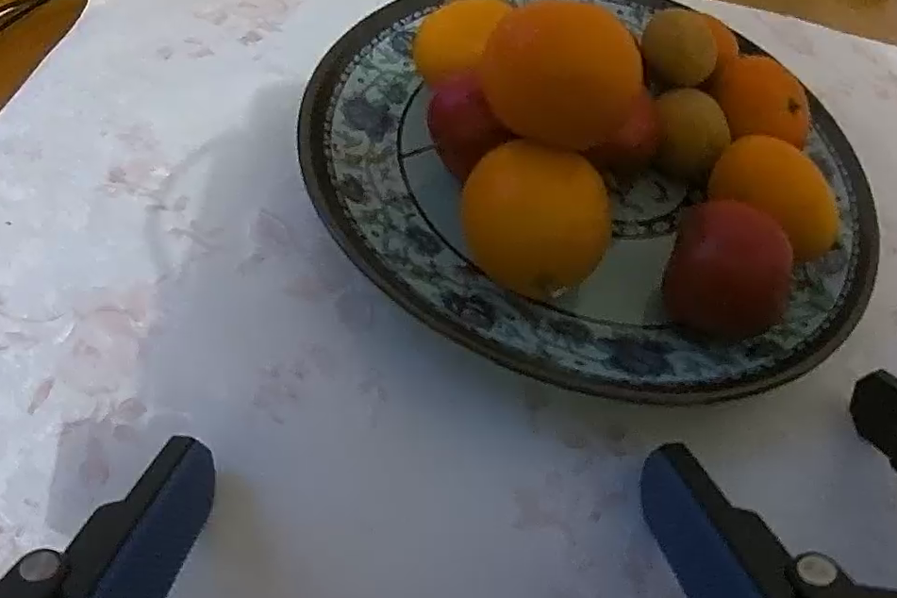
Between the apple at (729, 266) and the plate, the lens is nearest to the apple.
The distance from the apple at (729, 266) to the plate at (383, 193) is 88 mm.
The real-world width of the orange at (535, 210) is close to 34 mm.
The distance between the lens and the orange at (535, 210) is 118 mm.
